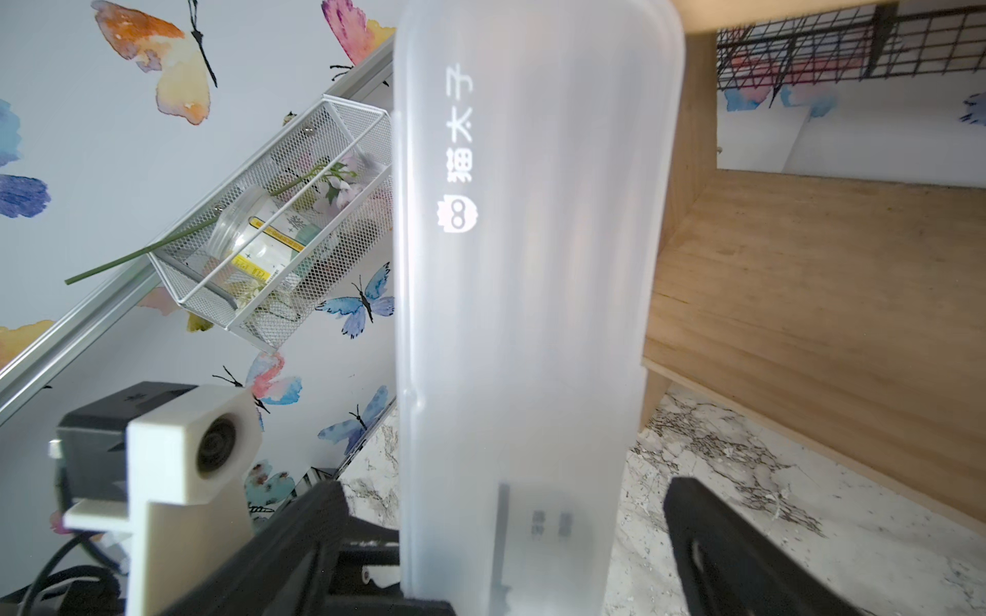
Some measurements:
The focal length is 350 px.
How far laterally do the gripper fingers have to travel to be aligned with the frosted case at column 533, row 267? Tell me briefly.

Roughly 0.010 m to the right for the frosted case at column 533, row 267.

Along the line the hand is pointing, how far ahead of the fingertips does the frosted case at column 533, row 267 lie? Tell me briefly.

Looks like 0.025 m.

